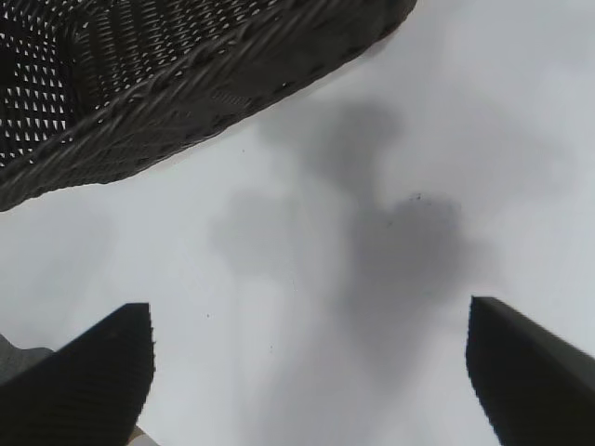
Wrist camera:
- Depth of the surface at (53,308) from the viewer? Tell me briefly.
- 40.4 cm or so.
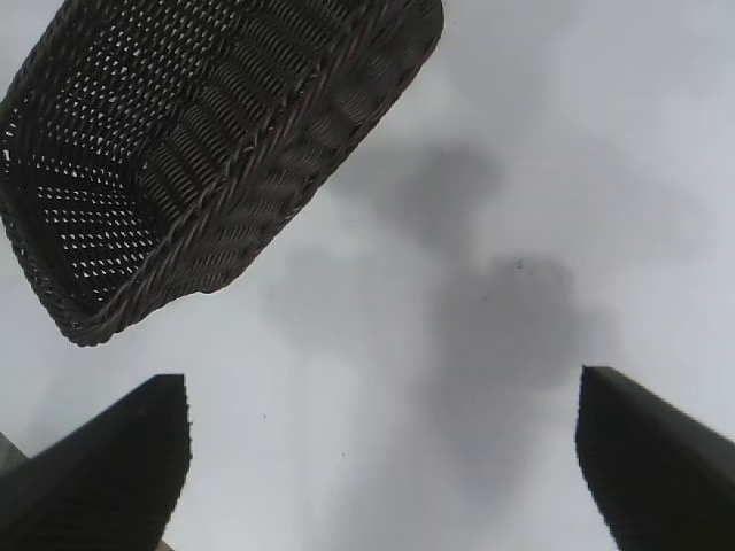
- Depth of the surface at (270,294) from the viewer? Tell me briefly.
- 34.6 cm or so.
